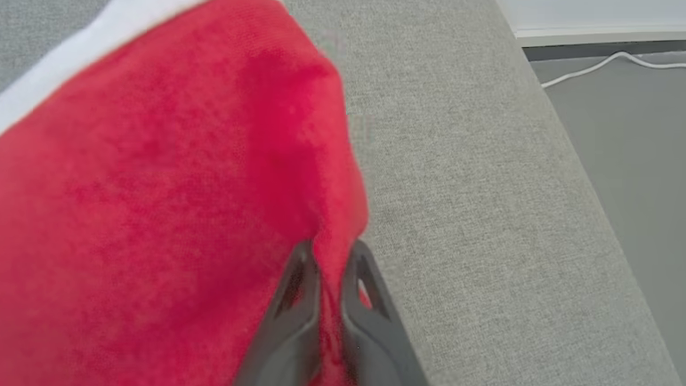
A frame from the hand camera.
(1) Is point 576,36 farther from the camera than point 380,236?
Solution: yes
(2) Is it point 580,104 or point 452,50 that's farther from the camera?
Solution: point 580,104
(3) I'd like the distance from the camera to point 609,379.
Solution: ~19.9cm
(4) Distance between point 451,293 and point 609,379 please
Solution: ~8.5cm
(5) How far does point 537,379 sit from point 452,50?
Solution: ~18.9cm
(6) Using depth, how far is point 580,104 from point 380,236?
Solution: ~60.7cm
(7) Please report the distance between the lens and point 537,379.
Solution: ~19.0cm
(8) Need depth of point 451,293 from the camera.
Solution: ~19.9cm
